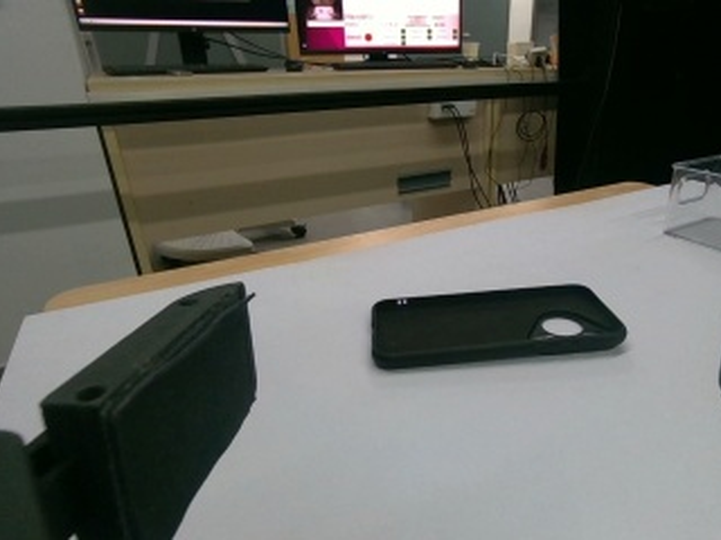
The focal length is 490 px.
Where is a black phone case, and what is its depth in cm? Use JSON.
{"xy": [467, 327], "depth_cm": 34.1}
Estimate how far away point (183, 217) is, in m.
1.361
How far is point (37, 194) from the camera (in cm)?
114.9
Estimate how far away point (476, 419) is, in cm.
25.9
